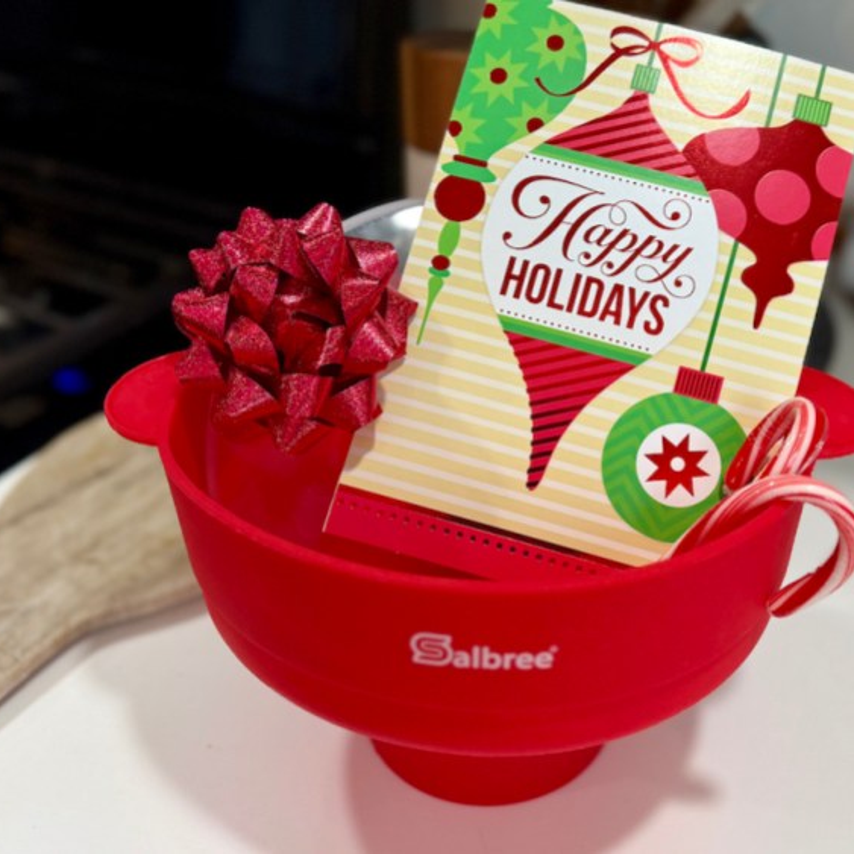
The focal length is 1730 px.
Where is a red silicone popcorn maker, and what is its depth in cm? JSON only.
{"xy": [446, 624], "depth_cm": 55.6}
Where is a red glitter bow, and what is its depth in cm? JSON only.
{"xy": [293, 323], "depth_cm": 62.2}
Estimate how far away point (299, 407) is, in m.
0.624
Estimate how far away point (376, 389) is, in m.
0.650
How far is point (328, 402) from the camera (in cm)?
63.3
